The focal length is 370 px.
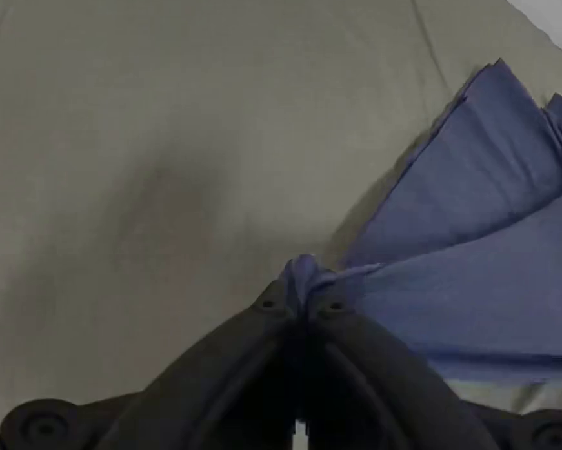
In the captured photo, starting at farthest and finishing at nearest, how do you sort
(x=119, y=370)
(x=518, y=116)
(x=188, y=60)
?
1. (x=518, y=116)
2. (x=188, y=60)
3. (x=119, y=370)

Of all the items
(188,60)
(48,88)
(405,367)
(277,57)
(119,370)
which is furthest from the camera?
(277,57)

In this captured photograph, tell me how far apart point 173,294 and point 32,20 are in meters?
0.18

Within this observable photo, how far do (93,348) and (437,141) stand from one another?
10.76 inches

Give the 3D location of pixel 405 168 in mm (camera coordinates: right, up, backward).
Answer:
(89, 38, -249)

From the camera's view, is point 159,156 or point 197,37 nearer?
point 159,156

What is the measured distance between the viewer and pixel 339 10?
0.29 m

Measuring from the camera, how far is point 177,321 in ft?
0.52

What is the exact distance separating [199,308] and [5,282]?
0.09 m

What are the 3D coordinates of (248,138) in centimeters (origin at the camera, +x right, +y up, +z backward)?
(-1.9, 4.9, -20.6)

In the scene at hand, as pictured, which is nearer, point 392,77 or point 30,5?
point 30,5

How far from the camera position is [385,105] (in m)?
0.27

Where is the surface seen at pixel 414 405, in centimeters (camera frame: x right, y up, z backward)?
(2.4, -3.6, -6.3)

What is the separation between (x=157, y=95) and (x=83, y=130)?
0.05 m

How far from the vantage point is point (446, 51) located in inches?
13.95

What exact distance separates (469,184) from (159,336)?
0.25 metres

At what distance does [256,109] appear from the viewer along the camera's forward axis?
0.21 m

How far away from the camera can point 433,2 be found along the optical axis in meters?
0.42

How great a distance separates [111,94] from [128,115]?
0.056ft

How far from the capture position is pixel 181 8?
0.22 metres

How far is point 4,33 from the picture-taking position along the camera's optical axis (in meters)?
0.16

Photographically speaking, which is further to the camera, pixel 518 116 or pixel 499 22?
pixel 499 22

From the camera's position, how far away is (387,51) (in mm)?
298
